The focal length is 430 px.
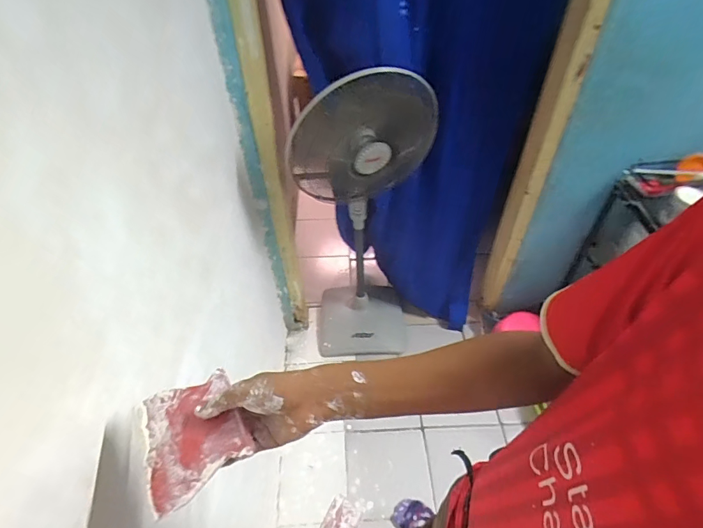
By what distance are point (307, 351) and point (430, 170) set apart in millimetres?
965

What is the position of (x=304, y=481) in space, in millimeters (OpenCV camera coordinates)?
(-166, 767, 1493)

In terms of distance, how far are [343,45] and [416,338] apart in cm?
125.0

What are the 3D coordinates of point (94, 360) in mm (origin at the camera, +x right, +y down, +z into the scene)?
(-299, 112, 495)

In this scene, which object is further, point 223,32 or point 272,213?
point 272,213

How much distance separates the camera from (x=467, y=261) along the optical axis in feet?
6.080

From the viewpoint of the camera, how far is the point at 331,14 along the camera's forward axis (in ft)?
3.165

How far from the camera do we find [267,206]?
57.98 inches

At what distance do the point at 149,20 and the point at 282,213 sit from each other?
67.8 cm

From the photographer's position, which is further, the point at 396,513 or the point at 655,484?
the point at 396,513

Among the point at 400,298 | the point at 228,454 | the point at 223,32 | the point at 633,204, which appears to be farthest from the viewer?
the point at 400,298

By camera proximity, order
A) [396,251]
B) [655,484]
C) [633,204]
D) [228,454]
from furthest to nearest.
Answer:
1. [396,251]
2. [633,204]
3. [228,454]
4. [655,484]

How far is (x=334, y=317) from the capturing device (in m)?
1.863

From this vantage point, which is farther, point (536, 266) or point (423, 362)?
point (536, 266)

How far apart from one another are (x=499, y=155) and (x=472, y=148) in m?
0.103

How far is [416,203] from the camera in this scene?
5.248 feet

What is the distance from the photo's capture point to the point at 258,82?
44.71 inches

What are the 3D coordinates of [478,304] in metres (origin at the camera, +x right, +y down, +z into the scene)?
(0.582, 0.186, 1.944)

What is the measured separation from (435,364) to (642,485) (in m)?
0.221

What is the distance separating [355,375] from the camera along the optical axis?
0.427m

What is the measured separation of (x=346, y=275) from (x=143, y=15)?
4.477 ft

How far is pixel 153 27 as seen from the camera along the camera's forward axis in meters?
1.152

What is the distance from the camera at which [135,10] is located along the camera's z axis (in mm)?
1152
